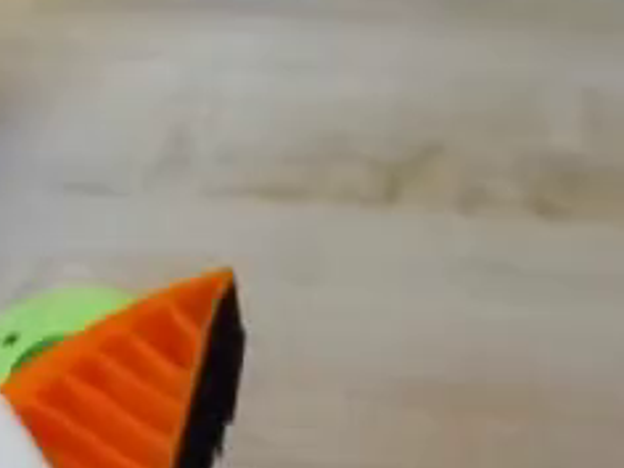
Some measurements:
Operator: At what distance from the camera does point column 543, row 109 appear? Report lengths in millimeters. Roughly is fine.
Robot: approximately 471 mm
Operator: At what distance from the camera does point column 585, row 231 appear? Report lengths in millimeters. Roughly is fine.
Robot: approximately 423 mm
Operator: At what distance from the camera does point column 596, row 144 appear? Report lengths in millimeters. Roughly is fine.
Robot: approximately 452 mm
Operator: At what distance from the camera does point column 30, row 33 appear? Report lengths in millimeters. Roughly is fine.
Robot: approximately 568 mm
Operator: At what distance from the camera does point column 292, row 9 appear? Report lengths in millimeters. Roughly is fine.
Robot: approximately 547 mm
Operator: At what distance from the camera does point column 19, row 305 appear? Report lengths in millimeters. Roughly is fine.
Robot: approximately 426 mm
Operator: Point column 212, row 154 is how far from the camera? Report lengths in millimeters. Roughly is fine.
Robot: approximately 488 mm
